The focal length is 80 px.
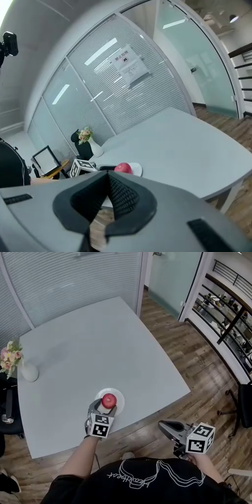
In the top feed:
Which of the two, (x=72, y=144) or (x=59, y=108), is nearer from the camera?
(x=59, y=108)

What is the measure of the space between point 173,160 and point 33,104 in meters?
3.10

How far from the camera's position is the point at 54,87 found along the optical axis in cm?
127.9

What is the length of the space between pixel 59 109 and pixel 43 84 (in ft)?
2.72

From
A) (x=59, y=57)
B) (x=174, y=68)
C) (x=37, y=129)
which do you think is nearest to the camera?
(x=174, y=68)

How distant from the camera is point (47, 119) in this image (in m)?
1.56

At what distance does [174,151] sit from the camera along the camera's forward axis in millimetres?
353

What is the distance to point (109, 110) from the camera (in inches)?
48.07

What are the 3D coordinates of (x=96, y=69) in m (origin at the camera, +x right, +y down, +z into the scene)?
(-0.401, -0.837, 1.069)

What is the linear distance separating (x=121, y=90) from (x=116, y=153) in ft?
2.73

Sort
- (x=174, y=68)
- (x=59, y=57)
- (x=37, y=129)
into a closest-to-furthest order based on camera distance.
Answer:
1. (x=174, y=68)
2. (x=59, y=57)
3. (x=37, y=129)

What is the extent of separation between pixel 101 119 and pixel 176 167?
119.3 centimetres

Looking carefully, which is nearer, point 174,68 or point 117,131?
point 174,68

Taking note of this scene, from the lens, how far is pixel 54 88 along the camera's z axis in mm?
1287

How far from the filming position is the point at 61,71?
115.6 centimetres

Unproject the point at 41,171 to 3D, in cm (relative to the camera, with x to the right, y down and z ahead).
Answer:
(-158.6, 89.2, 101.2)

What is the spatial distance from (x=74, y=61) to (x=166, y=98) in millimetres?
1520

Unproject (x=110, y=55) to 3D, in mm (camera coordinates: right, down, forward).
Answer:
(-174, -981, 979)

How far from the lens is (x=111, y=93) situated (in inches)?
45.01

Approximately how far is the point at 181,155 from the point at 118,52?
4.254 ft

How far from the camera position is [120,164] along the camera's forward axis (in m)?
0.34

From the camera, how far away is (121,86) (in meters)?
1.09

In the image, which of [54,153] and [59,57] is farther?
[54,153]
